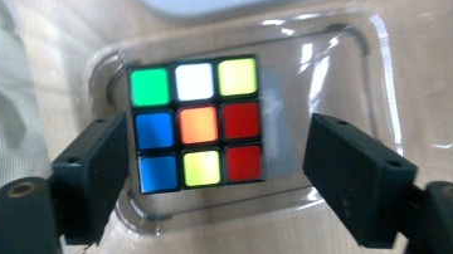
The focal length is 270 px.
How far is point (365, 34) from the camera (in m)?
0.180
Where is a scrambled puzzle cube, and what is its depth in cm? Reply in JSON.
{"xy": [195, 122], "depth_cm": 11.8}
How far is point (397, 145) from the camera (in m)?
0.186
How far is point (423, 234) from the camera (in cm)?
6.2
